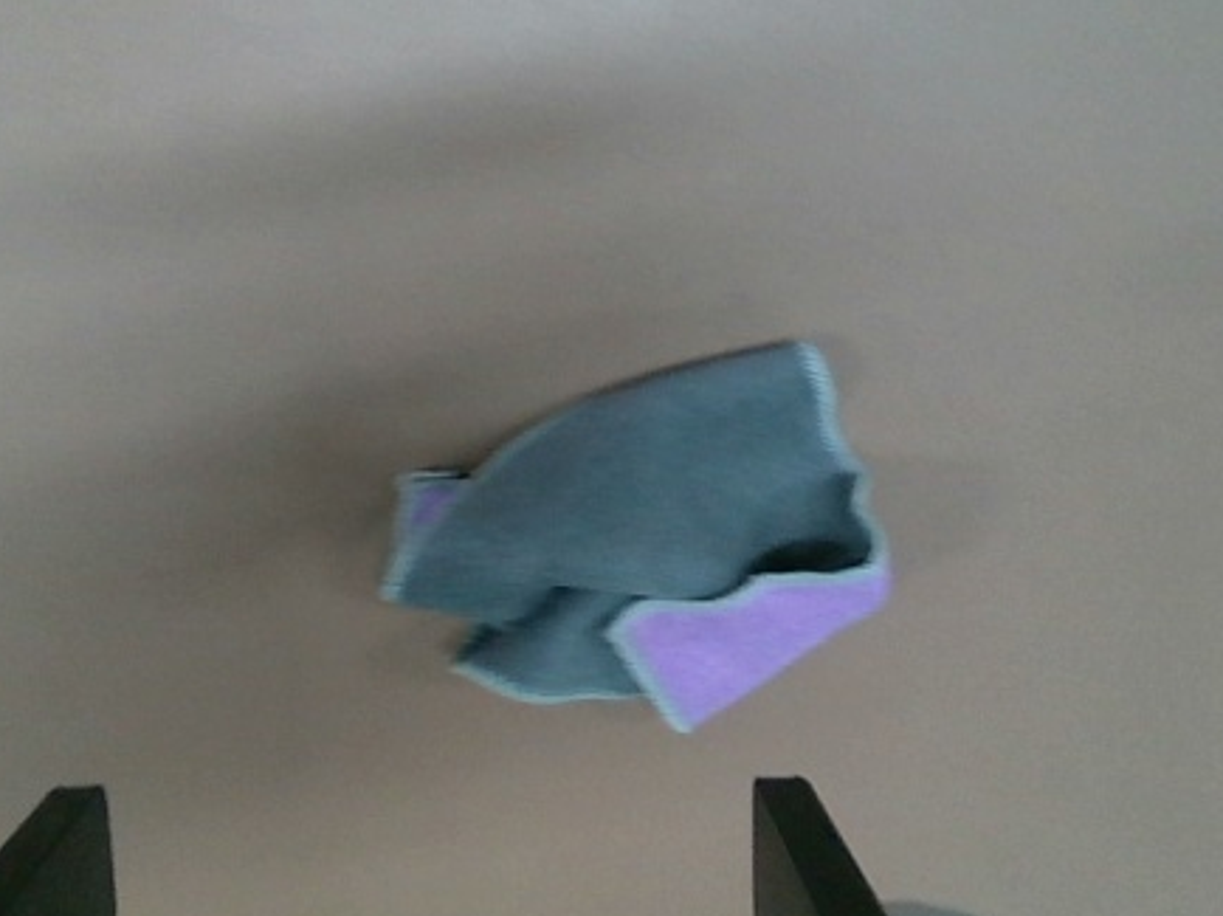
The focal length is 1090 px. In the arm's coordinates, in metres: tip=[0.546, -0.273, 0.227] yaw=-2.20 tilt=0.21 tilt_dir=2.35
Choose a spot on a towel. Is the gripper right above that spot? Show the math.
Towel: at (674, 536)
Going straight down, the gripper lands at: (494, 348)
Gap right in the image ~ 0.064 m
Gap up in the image ~ -0.065 m
Image right, in the arm's axes = (cos(yaw), sin(yaw)) = (cos(-2.20), sin(-2.20)) = (-0.589, -0.808)
Image up, in the arm's axes = (-sin(yaw), cos(yaw)) = (0.808, -0.589)
Move = gap right * image right + gap up * image up = 0.064 * (-0.589, -0.808) + (-0.065) * (0.808, -0.589) = (-0.090, -0.013) m
Target = tip + move = (0.546, -0.273) + (-0.090, -0.013) = (0.456, -0.286) m
Length of the move = sqrt((-0.090)**2 + (-0.013)**2) = 0.091 m
Lined up (within 0.02 m)? 0.091 >= 0.02, so no
